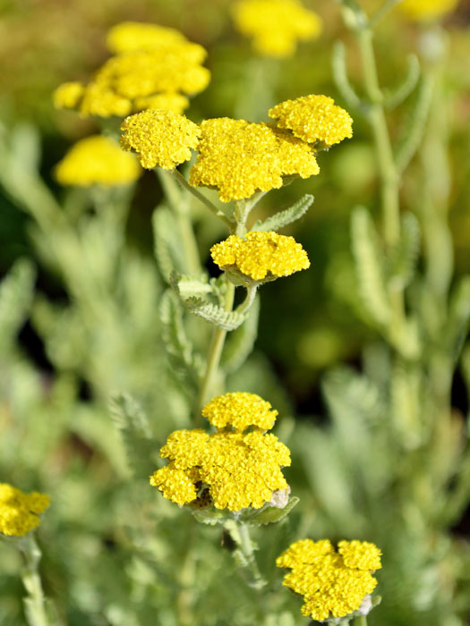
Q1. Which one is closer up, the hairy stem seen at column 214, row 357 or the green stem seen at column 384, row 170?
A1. hairy stem

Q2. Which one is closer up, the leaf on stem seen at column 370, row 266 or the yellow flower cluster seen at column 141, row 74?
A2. yellow flower cluster

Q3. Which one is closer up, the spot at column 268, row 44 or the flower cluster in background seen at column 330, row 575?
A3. flower cluster in background seen at column 330, row 575

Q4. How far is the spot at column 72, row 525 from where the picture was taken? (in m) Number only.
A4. 0.52

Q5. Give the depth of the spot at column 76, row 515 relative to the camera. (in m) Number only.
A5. 0.53

